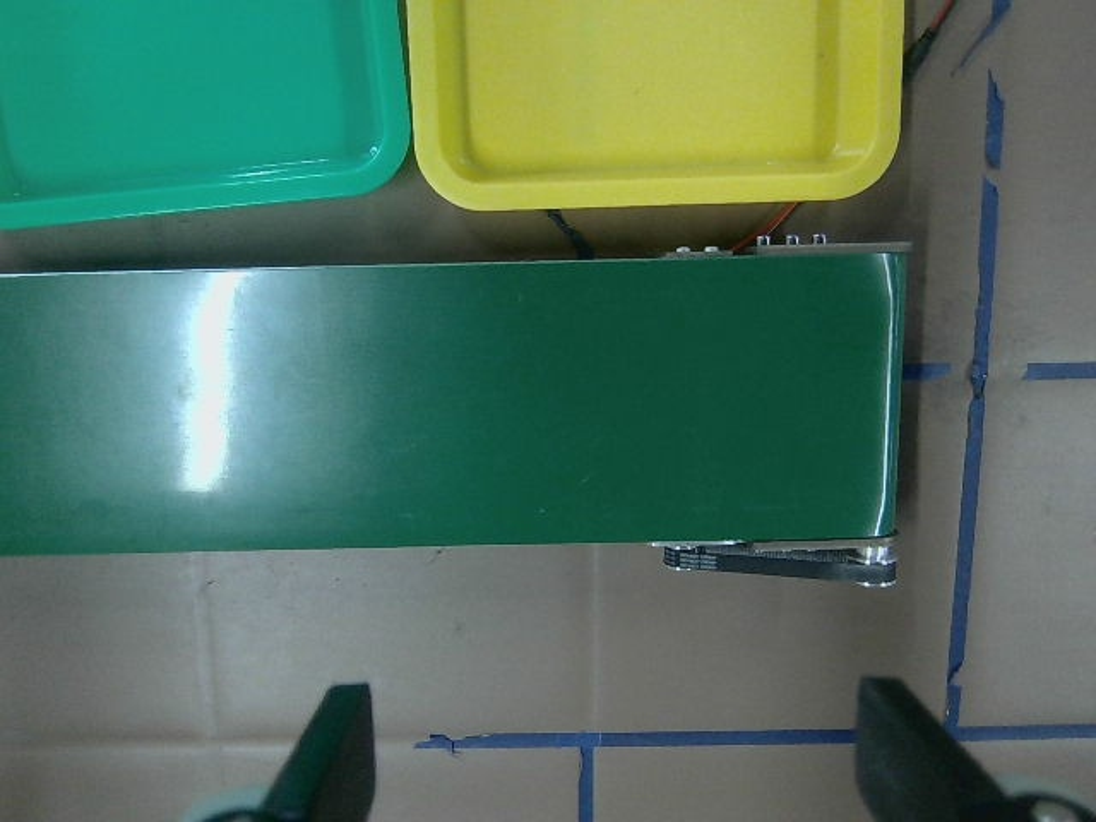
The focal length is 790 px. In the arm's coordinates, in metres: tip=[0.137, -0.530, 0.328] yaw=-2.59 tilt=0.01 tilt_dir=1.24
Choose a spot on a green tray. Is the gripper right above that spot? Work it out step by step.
Green tray: pixel (142, 107)
Spot straight below the gripper: (580, 472)
Gap right in the picture ≈ -0.246 m
Gap up in the picture ≈ 0.208 m
Picture right, in the arm's axes = (cos(yaw), sin(yaw)) = (cos(-2.59), sin(-2.59)) = (-0.852, -0.524)
Picture up, in the arm's axes = (-sin(yaw), cos(yaw)) = (0.524, -0.852)
Move = gap right × picture right + gap up × picture up = -0.246 × (-0.852, -0.524) + 0.208 × (0.524, -0.852) = (0.319, -0.048) m
New position = tip + move = (0.137, -0.530) + (0.319, -0.048) = (0.456, -0.578) m
Distance to move = √(0.319² + (-0.048)²) = 0.323 m
Lined up (within 0.02 m)? 0.323 ≥ 0.02, so no
